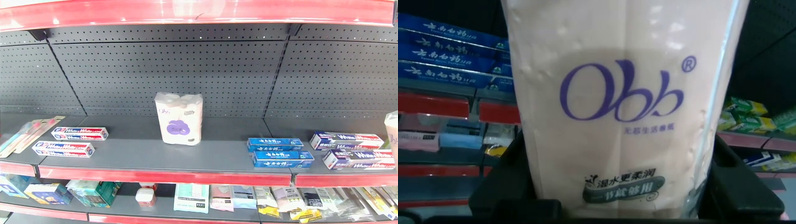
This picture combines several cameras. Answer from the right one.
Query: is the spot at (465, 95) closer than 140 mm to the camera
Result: no
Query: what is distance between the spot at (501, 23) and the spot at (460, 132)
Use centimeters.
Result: About 40.5 cm.
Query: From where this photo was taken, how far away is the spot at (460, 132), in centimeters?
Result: Estimated at 66.6 cm.
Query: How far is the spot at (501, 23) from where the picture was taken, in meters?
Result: Looks like 0.462 m.
